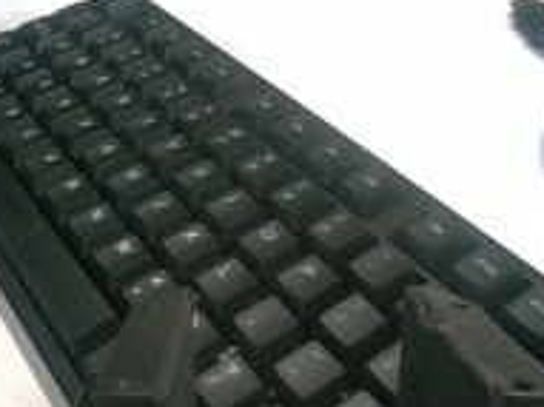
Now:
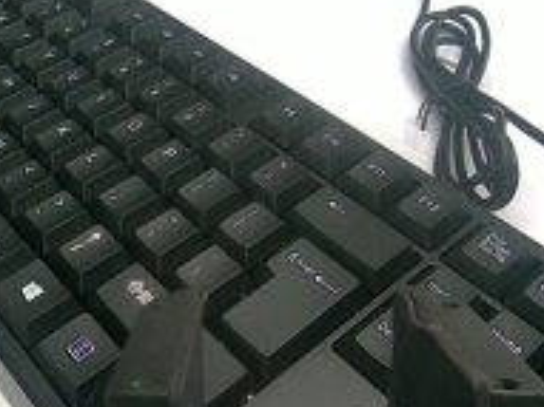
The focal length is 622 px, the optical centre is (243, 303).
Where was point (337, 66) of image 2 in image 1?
[471, 160]
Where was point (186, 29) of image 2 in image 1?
[317, 122]
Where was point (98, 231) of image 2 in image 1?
[235, 363]
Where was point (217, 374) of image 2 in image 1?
out of view
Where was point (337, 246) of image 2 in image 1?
hidden
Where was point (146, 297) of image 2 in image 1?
out of view
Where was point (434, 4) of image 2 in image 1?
out of view
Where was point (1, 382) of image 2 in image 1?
out of view
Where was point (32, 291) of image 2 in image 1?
out of view
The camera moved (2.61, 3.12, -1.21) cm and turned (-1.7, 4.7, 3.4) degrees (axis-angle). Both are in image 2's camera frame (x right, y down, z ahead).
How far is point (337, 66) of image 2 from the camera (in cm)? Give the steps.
In image 1: (471, 160)
Lens distortion: small
Without the rotation = (471, 160) rotated by (1.7, -4.7, -3.4) degrees = (407, 133)
Parallax in x = 407 − 337 = 70 px
Pixels from centre = 407 − 243 = 164 px
Depth = (focal length × move right − pixels from centre × move ahead) ÷ parallax = (622 × 2.61 − 164 × (-1.21)) ÷ 70 = (1623.42 − (-198.44)) ÷ 70 = 1821.86 ÷ 70 = 26.0 cm
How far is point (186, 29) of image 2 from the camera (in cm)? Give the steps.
In image 1: (317, 122)
Lens distortion: small
Without the rotation = (317, 122) rotated by (1.7, -4.7, -3.4) degrees = (255, 100)
Parallax in y = 100 − 29 = 71 px
Pixels from centre = 100 − 303 = -203 px
Depth = (focal length × move down − pixels from centre × move ahead) ÷ parallax = (622 × 3.12 − (-203) × (-1.21)) ÷ 71 = (1940.64 − 245.63) ÷ 71 = 1695.01 ÷ 71 = 23.9 cm
